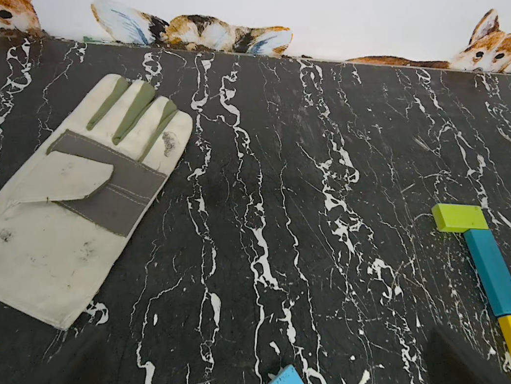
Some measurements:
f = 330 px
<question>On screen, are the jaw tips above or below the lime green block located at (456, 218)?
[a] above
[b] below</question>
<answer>b</answer>
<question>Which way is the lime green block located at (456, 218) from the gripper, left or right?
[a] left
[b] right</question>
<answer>b</answer>
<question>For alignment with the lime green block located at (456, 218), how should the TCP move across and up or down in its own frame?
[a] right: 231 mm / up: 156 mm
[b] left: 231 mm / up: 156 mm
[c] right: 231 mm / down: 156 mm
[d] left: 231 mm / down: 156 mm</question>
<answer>c</answer>
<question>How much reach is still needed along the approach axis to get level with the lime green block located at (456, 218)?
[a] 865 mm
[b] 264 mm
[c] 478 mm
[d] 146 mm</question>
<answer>b</answer>
